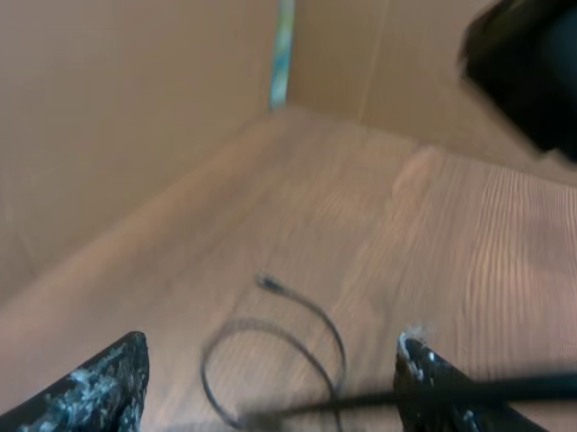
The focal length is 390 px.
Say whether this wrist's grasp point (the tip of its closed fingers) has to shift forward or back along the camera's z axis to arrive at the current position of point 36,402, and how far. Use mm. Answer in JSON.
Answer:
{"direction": "back", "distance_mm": 36}

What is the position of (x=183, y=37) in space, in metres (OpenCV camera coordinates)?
(-0.174, -0.295, 0.639)

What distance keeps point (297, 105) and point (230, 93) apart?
27.0 cm

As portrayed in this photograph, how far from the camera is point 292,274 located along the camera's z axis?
1.909 ft

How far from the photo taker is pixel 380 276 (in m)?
0.594

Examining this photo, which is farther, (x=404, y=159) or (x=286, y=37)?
(x=286, y=37)

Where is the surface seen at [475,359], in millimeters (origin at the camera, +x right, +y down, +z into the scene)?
(237, 183, 499)

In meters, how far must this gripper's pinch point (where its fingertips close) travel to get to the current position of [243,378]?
0.390

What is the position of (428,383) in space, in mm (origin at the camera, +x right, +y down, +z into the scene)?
(27, 33, 76)

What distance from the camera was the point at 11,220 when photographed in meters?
0.475

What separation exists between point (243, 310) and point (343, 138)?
54.9 centimetres

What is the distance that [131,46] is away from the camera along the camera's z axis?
55.1 centimetres

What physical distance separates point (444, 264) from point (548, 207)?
32.7 centimetres

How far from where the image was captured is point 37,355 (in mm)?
445

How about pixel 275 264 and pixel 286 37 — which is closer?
pixel 275 264

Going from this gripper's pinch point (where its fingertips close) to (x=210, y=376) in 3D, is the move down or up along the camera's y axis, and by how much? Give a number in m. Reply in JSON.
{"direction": "down", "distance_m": 0.152}

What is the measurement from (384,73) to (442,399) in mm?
918

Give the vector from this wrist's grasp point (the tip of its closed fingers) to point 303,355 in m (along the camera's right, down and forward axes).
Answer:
(0.022, 0.138, 0.384)

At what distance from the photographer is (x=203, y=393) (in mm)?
431

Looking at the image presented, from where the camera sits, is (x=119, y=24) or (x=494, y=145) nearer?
(x=119, y=24)

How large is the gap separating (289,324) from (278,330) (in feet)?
0.056

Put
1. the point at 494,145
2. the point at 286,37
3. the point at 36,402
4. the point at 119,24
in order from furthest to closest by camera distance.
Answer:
1. the point at 286,37
2. the point at 494,145
3. the point at 119,24
4. the point at 36,402

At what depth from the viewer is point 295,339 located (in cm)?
49.8

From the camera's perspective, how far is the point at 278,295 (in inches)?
21.60

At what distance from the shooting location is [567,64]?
0.279 feet

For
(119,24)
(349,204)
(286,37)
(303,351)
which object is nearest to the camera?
(303,351)

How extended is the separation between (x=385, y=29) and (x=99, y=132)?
0.623 m
